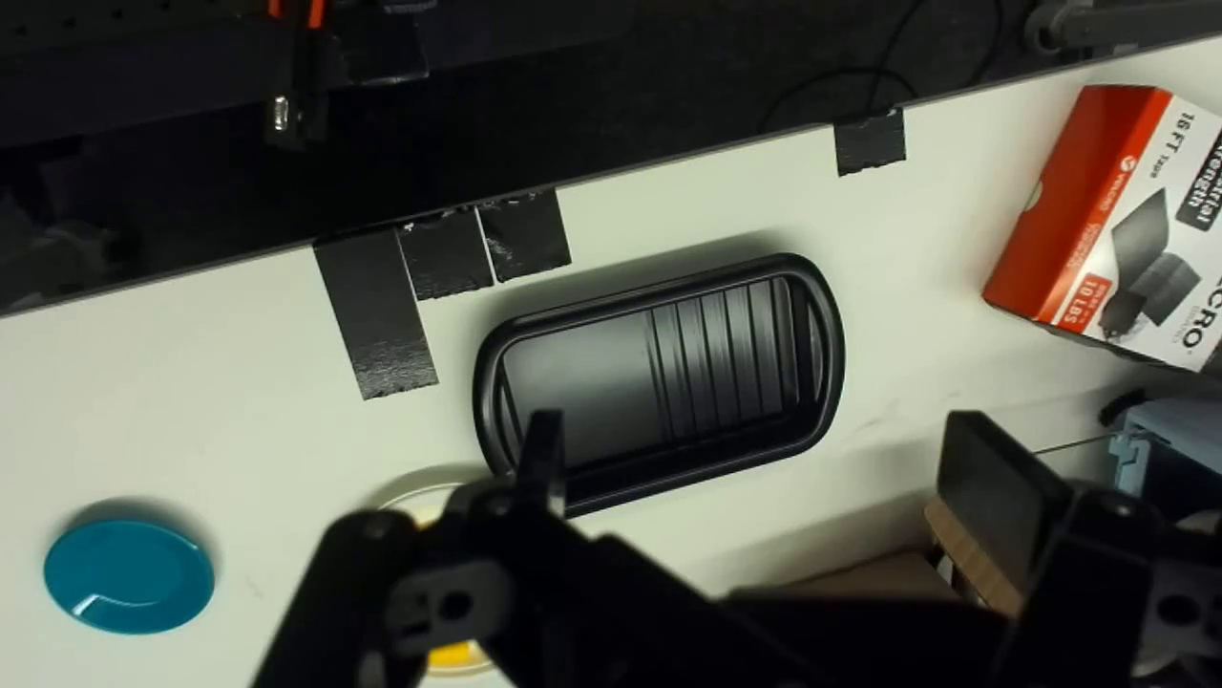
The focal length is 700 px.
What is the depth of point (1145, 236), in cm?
46.5
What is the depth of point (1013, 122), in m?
0.480
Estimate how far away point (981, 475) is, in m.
0.141
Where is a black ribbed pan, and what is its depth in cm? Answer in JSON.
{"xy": [612, 383], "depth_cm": 48.5}
